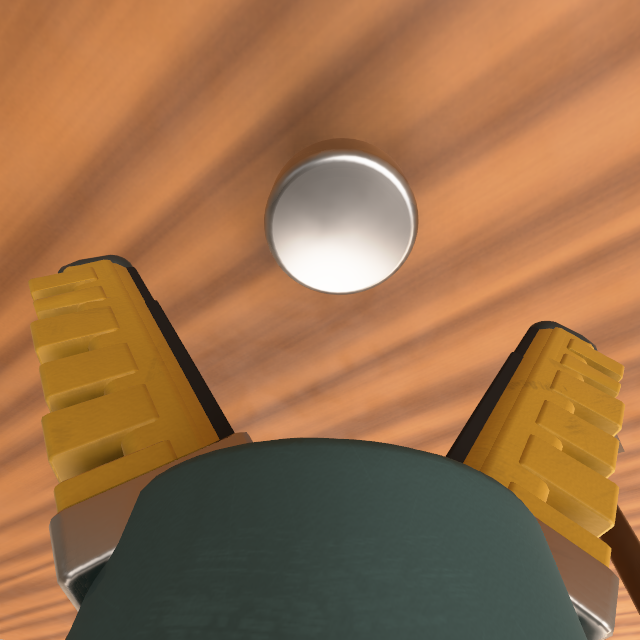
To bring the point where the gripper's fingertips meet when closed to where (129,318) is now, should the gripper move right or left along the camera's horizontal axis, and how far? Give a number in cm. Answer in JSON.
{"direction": "left", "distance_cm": 4.5}

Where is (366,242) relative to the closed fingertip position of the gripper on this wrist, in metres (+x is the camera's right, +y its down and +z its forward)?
(0.014, -0.033, 0.029)

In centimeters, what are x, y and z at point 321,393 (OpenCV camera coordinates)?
(0.1, 5.3, 27.4)

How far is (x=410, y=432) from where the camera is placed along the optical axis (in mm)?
298

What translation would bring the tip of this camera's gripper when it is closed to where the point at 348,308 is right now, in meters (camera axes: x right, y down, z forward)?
(0.014, -0.010, 0.110)

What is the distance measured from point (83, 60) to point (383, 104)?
4.95 inches

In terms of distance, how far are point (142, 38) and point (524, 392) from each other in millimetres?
186

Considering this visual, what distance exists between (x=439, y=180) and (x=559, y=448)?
14.1cm

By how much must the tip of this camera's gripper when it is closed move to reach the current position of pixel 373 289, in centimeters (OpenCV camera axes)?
(2.7, -2.1, 10.1)

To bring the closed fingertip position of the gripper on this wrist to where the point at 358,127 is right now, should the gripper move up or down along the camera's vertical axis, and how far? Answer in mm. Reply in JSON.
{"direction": "up", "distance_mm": 88}

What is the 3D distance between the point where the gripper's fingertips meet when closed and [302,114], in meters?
0.105

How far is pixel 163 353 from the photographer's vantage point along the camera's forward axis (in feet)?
0.253

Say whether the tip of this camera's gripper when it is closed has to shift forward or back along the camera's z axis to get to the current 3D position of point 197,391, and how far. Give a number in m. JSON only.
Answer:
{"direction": "back", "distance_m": 0.045}

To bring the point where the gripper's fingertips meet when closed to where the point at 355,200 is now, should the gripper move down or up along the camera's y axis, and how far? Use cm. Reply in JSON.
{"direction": "up", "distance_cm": 4.6}

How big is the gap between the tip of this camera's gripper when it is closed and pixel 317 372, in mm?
147

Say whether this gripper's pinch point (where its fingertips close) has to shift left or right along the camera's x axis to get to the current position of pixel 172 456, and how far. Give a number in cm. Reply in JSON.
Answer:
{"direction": "left", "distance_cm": 2.6}

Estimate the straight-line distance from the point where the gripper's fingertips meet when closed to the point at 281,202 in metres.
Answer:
0.053

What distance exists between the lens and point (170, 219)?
197 mm

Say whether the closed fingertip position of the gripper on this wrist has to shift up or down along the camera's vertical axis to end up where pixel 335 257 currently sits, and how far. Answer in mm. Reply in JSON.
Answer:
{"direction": "up", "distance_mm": 28}

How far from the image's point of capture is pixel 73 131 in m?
0.173
